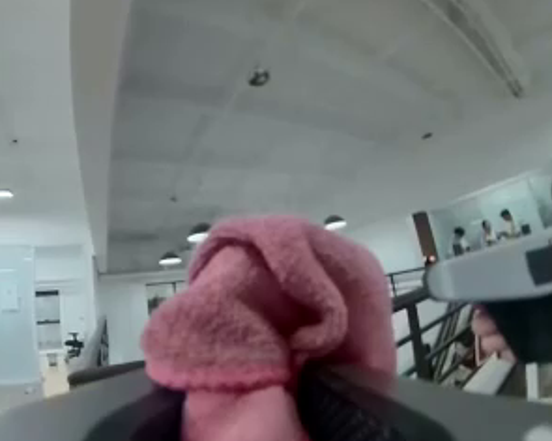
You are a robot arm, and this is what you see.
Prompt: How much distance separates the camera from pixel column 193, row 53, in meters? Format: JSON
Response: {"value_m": 2.61}

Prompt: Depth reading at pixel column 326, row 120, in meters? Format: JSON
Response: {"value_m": 4.36}

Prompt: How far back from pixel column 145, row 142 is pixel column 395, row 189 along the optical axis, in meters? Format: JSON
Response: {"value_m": 2.18}

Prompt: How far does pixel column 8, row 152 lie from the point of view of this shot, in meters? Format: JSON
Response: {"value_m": 3.04}

